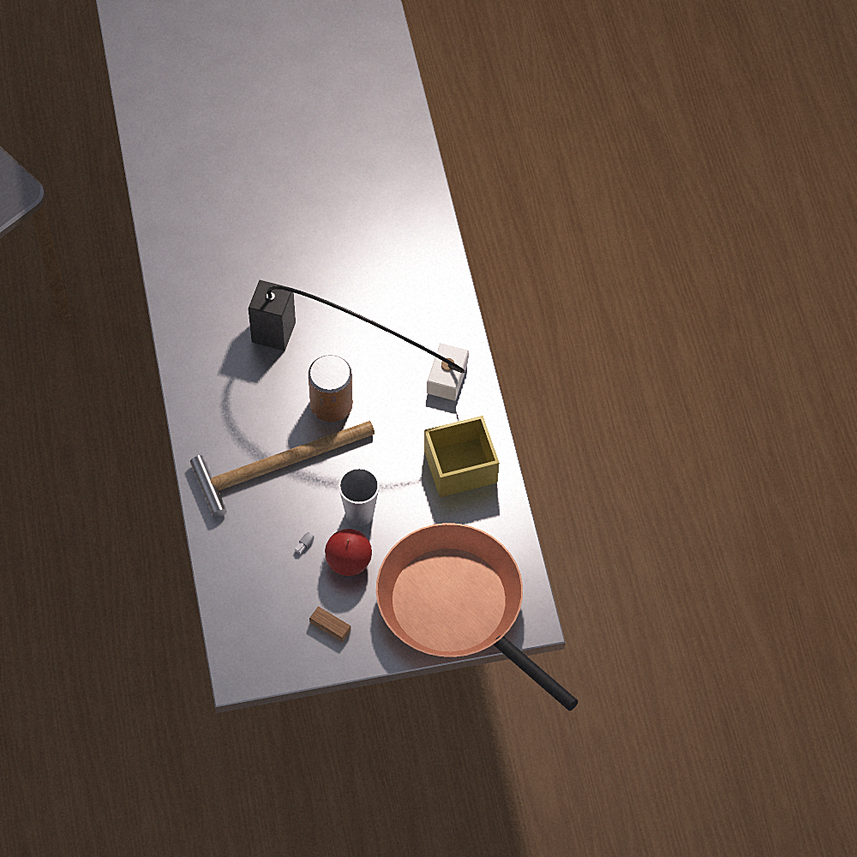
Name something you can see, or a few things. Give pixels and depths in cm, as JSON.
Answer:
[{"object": "can", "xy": [330, 388], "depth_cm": 364.4}, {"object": "bin", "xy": [461, 456], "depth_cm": 370.7}]

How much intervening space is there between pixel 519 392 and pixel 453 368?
0.944 meters

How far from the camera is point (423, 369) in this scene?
3.793 metres

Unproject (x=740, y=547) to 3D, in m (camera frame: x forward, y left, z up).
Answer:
(4.484, -0.644, -0.245)

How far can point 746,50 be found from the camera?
16.786 ft

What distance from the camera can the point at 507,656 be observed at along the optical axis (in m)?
3.488

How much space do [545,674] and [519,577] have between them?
0.595 ft

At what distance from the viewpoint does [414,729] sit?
427.9 centimetres

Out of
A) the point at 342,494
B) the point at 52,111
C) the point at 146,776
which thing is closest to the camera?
the point at 342,494

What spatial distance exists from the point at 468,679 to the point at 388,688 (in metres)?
0.160

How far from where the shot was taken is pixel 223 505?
3634mm

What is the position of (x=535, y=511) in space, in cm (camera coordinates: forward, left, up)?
(451.7, -22.2, -17.2)

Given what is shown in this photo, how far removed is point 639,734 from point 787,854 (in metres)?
0.364

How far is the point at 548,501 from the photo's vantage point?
4528 mm

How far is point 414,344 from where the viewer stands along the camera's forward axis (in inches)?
141.05

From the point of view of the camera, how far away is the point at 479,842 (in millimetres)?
4170

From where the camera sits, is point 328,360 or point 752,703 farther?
point 752,703

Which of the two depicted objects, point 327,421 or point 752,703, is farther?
point 752,703
